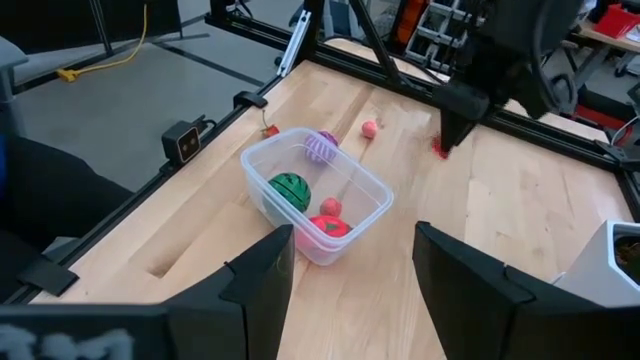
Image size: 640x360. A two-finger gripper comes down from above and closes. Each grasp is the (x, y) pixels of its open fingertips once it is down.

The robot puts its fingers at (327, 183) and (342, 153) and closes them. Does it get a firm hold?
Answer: Yes

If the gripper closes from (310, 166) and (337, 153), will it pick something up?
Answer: Yes

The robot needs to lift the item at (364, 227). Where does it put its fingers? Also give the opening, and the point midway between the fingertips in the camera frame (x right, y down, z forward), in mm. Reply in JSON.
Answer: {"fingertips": [[332, 234], [361, 263]], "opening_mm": 46, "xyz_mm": [28, 73, 356]}

